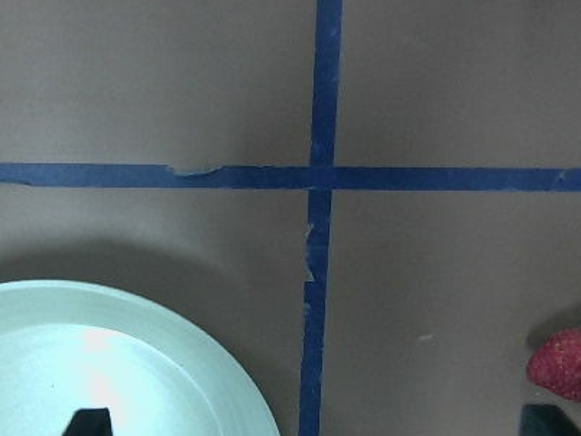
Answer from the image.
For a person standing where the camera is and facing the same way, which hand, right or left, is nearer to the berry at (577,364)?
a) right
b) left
a
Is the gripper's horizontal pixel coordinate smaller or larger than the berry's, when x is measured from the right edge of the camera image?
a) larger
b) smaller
a
